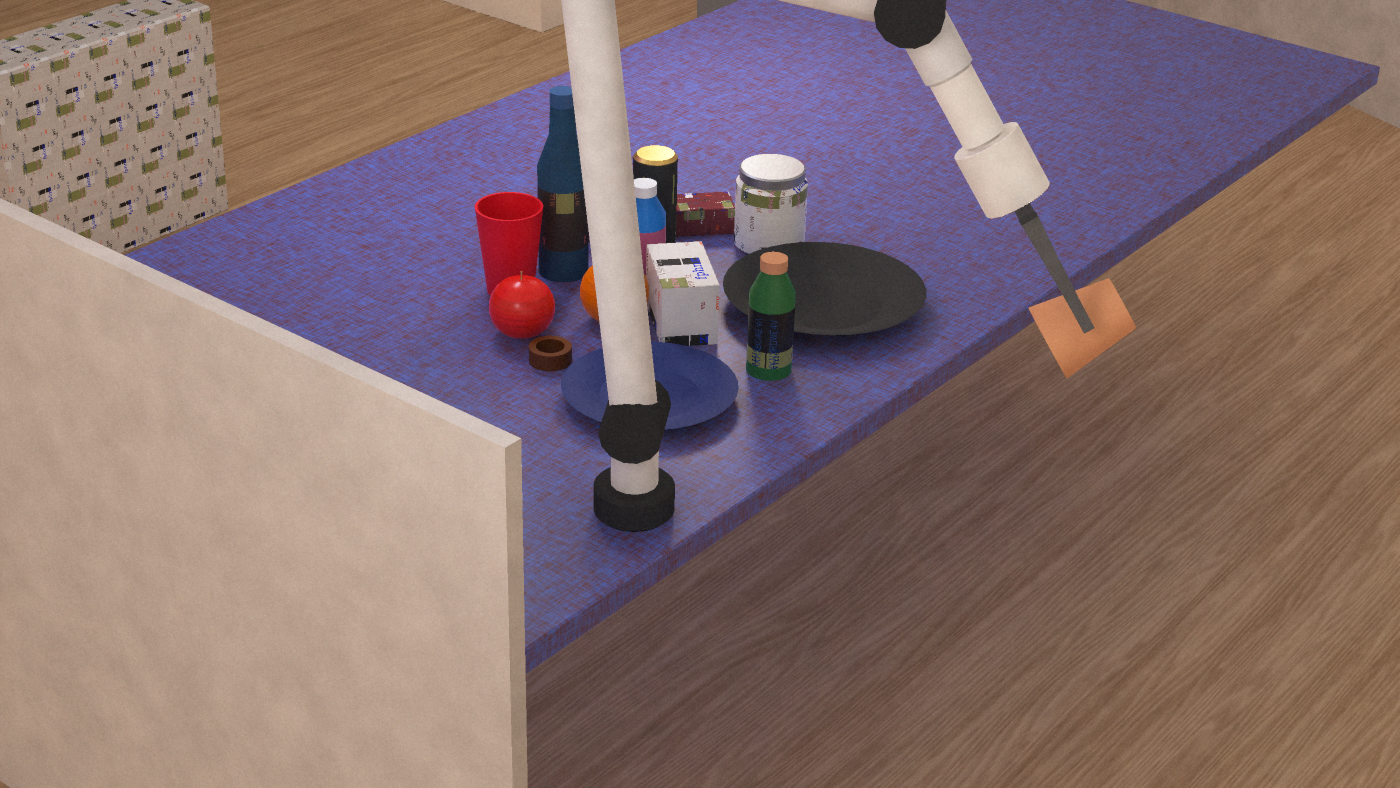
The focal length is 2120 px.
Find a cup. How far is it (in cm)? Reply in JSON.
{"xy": [1070, 331], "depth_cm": 190.0}
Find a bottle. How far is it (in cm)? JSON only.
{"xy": [562, 195], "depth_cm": 246.1}
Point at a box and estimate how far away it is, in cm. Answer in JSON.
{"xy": [682, 293], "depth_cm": 235.5}
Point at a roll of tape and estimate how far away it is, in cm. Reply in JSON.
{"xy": [550, 353], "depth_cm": 232.8}
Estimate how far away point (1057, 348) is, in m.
1.901
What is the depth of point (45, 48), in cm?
365.8
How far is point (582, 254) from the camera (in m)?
2.512
